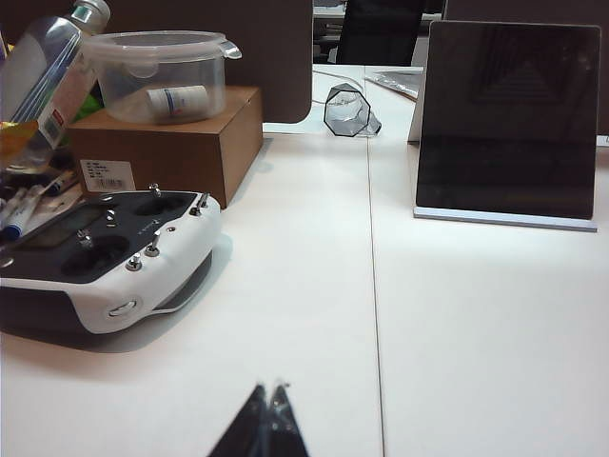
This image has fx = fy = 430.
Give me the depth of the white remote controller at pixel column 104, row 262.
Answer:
From the viewpoint of this photo, the white remote controller at pixel column 104, row 262 is 0.310 meters away.
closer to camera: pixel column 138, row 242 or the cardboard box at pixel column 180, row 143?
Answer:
Between pixel column 138, row 242 and the cardboard box at pixel column 180, row 143, the lens is nearest to pixel column 138, row 242.
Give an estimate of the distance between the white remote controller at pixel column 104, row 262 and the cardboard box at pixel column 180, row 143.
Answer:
The estimated distance from the cardboard box at pixel column 180, row 143 to the white remote controller at pixel column 104, row 262 is 0.188 meters.
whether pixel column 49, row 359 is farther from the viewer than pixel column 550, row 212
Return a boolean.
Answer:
False
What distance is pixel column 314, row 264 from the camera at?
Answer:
The camera depth at pixel column 314, row 264 is 0.401 meters.
